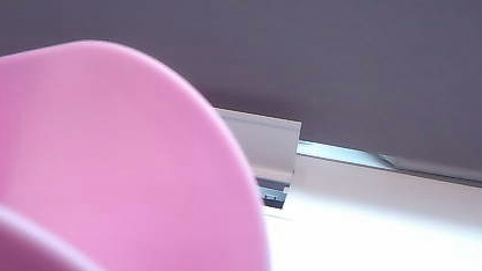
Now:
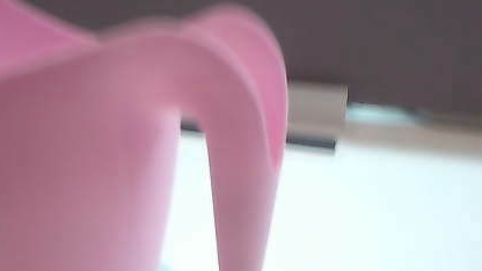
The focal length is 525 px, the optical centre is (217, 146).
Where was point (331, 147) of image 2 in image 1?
[281, 204]
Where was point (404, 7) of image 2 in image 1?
[380, 29]
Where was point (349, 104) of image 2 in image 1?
[304, 140]
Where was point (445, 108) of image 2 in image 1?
[417, 153]
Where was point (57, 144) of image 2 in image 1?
out of view
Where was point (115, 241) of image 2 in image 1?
out of view
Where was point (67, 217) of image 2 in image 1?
out of view
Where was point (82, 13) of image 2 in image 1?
out of view
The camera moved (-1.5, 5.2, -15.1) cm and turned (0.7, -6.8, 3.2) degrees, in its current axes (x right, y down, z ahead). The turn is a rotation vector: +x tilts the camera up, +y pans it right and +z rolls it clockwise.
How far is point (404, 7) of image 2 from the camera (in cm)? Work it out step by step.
Match in image 1: (380, 29)
Lens distortion: small
Without the rotation = (380, 29) rotated by (-0.7, 6.8, -3.2) degrees = (444, 20)
Parallax in x = 444 − 404 = 40 px
Pixels from centre = 444 − 217 = 227 px
Depth = (focal length × move right − pixels from centre × move ahead) ÷ parallax = (525 × (-1.5) − 227 × (-15.1)) ÷ 40 = (-787.5 − (-3427.7)) ÷ 40 = 2640.2 ÷ 40 = 66.0 cm
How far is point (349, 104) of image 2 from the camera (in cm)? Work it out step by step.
Match in image 1: (304, 140)
Lens distortion: small
Without the rotation = (304, 140) rotated by (-0.7, 6.8, -3.2) degrees = (369, 140)
Parallax in y = 140 − 104 = 36 px
Pixels from centre = 140 − 146 = -6 px
Depth = (focal length × move down − pixels from centre × move ahead) ÷ parallax = (525 × 5.2 − (-6) × (-15.1)) ÷ 36 = (2730 − 90.6) ÷ 36 = 2639.4 ÷ 36 = 73.3 cm
